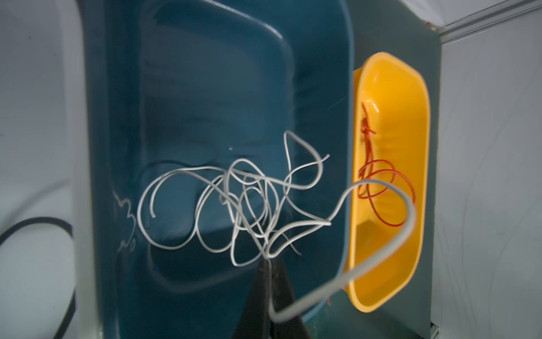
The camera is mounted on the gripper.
1. Am I right that the blue tray at (205, 87) is closer to the camera than the surface at (394, 86), or not? Yes or no?
Yes
2. Looking at this photo, is the surface at (203, 308) or the surface at (403, 319) farther from where the picture was taken?
The surface at (403, 319)
3. Please identify which of the surface at (93, 287) and the surface at (462, 238) is nearest the camera.
The surface at (93, 287)
4. What's the depth to the surface at (377, 217)? (Unit: mm)
About 295 millimetres
5. How much is the distance from the surface at (462, 238) to the blue tray at (205, 87)? (Unit: mm)
About 664 millimetres
6. How far does the camera sit from the surface at (264, 50)? (Unit: mm)
About 179 millimetres
